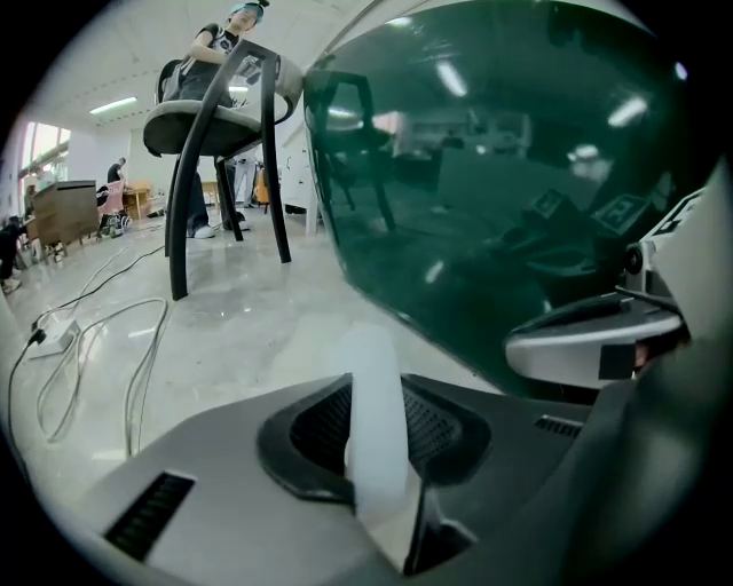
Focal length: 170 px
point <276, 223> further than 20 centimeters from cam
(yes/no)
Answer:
Yes
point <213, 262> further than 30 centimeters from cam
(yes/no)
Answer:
Yes
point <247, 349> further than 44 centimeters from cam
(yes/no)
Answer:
No
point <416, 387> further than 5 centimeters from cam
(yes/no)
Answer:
Yes
